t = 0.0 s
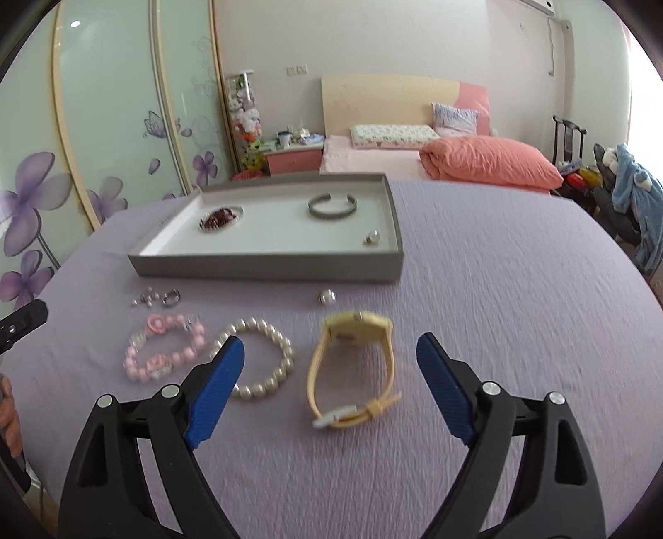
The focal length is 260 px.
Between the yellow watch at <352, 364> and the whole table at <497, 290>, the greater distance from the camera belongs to the whole table.
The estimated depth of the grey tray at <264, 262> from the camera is 0.224 meters.
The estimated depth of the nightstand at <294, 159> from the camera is 1.835 meters.
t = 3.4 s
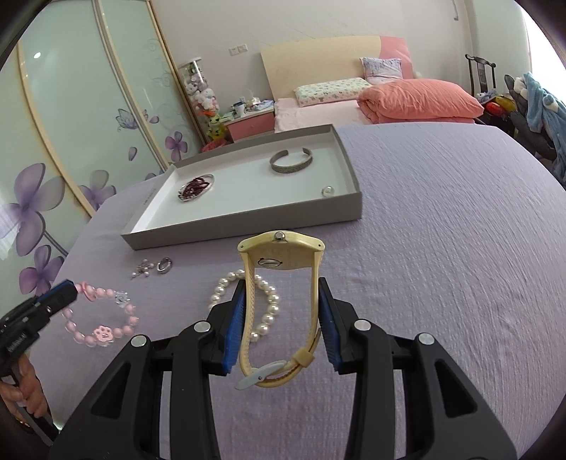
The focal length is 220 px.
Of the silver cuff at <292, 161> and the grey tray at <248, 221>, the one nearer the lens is the grey tray.
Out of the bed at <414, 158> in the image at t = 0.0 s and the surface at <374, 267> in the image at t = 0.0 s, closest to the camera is the surface at <374, 267> in the image at t = 0.0 s.
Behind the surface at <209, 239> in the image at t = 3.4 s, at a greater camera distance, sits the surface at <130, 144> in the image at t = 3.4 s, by 0.892 meters.
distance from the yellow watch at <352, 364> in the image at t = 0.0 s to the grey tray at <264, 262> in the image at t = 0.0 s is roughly 0.117 meters
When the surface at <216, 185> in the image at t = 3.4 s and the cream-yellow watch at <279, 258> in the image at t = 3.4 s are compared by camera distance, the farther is the surface at <216, 185> in the image at t = 3.4 s.
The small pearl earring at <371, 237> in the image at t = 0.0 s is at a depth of 0.277 meters.
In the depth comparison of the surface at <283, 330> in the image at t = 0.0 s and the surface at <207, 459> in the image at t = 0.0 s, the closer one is the surface at <207, 459> in the image at t = 0.0 s.
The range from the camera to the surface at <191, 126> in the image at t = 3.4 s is 1.941 meters.
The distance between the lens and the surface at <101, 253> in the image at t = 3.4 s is 0.310 meters.
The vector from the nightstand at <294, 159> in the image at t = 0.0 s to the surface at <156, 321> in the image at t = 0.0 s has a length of 1.870 meters.
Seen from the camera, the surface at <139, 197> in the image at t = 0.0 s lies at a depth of 1.059 meters.
